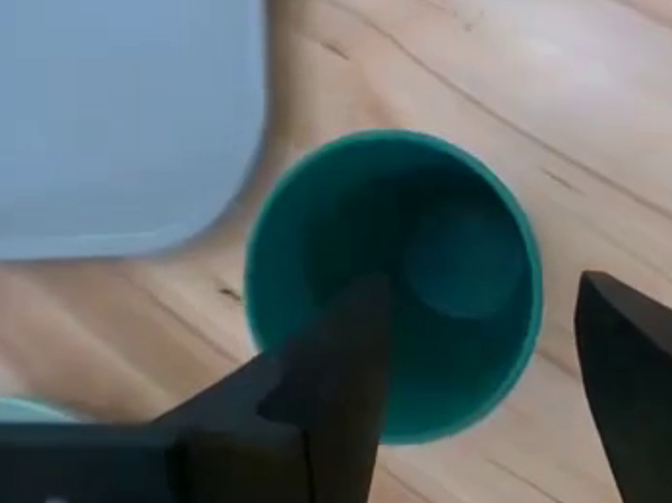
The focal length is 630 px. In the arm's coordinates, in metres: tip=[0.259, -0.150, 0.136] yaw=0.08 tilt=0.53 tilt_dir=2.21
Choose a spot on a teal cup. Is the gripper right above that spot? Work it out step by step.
Teal cup: pixel (390, 207)
Going straight down, the gripper lands at: (526, 285)
Error right in the image ≈ -0.060 m
Error up in the image ≈ 0.024 m
Image right, in the arm's axes = (cos(yaw), sin(yaw)) = (cos(0.08), sin(0.08)) = (0.997, 0.080)
Image up, in the arm's axes = (-sin(yaw), cos(yaw)) = (-0.080, 0.997)
Move = error right × image right + error up × image up = -0.060 × (0.997, 0.080) + 0.024 × (-0.080, 0.997) = (-0.062, 0.019) m
Target = tip + move = (0.259, -0.150) + (-0.062, 0.019) = (0.197, -0.131) m
Length of the move = √((-0.062)² + 0.019²) = 0.065 m
Lined up (within 0.02 m)? 0.065 ≥ 0.02, so no
